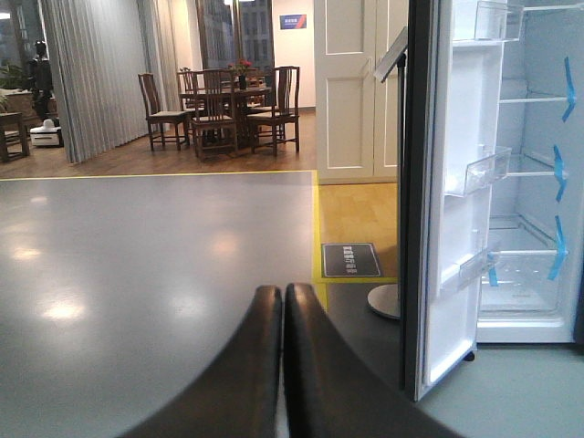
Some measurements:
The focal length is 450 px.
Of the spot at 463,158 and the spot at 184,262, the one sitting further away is the spot at 184,262.
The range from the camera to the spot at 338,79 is 3.8 metres.
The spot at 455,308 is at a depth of 1.4 metres.
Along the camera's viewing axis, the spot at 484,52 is 1.2 metres out.
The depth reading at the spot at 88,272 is 2.5 metres.
